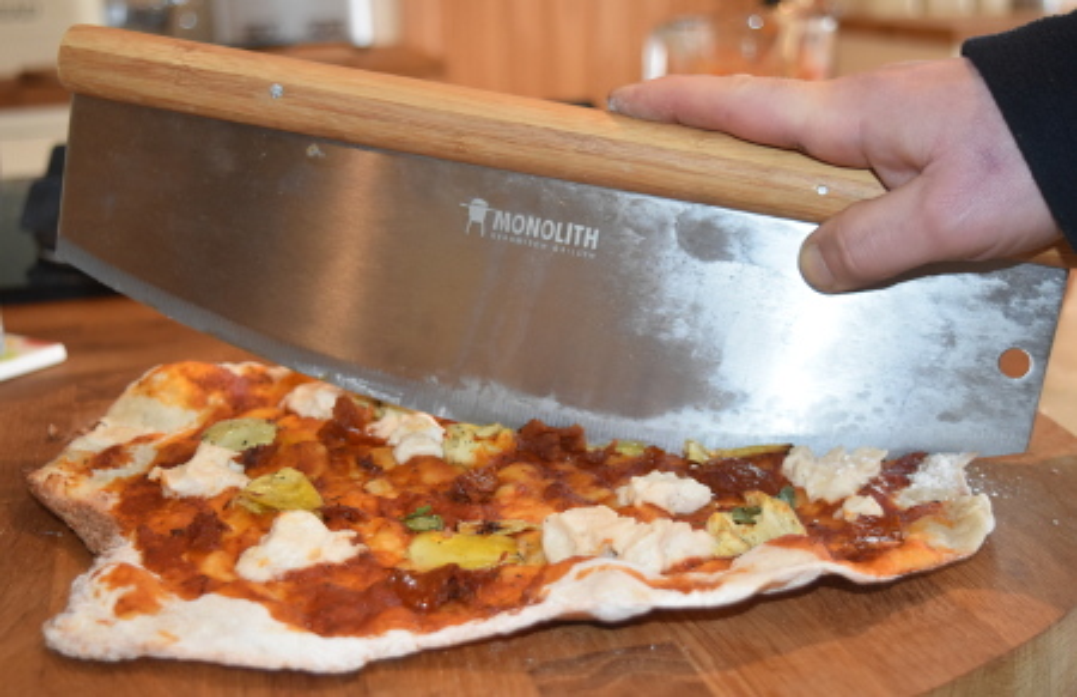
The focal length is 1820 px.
Input: Please tell me how long the stainless steel blade is. Answer in inches.
Output: 13.8 inches
Input: The pizza, length end to end (inches)?
Output: 11.8 inches
